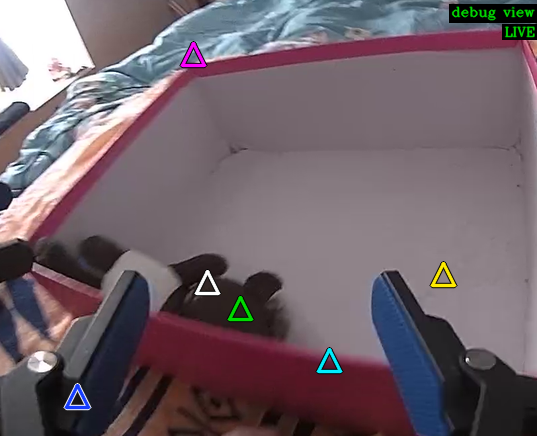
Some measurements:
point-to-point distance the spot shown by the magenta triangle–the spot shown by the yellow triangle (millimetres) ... 1083
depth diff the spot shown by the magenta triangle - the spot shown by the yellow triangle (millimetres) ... 892
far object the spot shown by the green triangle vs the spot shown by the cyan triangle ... spot shown by the green triangle
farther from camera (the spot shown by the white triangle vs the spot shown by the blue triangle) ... spot shown by the white triangle
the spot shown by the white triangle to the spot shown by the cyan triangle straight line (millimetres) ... 125
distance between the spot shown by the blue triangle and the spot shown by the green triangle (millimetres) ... 159
